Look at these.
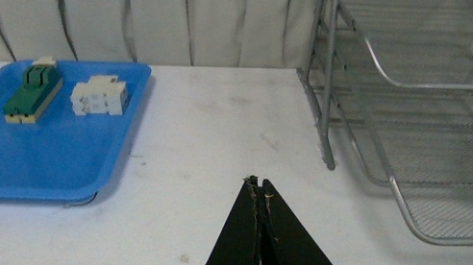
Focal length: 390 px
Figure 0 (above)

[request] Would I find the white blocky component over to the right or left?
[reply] Left.
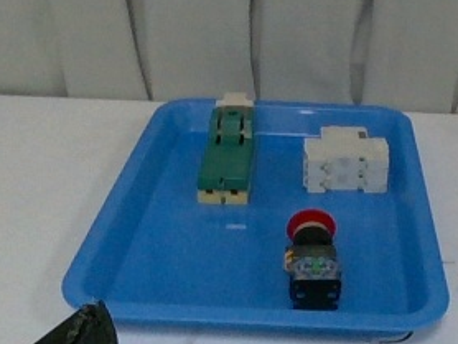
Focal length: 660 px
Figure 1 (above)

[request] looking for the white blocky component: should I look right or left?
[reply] Right.
